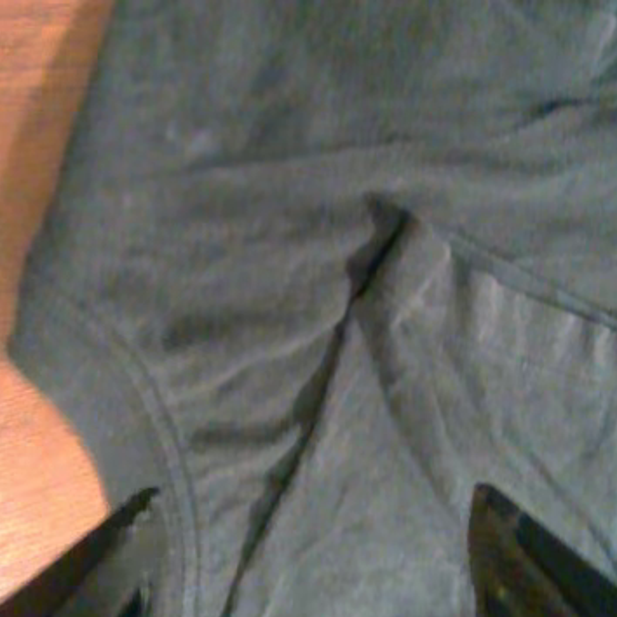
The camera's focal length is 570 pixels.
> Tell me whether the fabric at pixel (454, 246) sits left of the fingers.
No.
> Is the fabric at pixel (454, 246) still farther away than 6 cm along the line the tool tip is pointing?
Yes.
